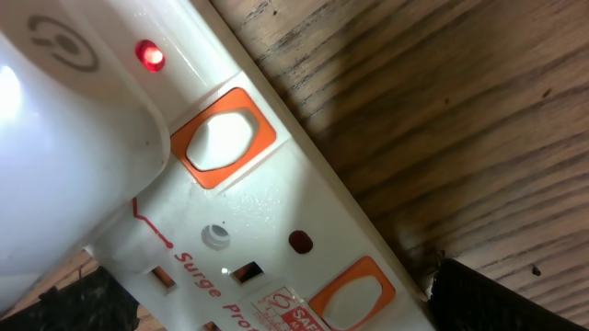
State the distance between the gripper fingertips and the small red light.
around 73 mm
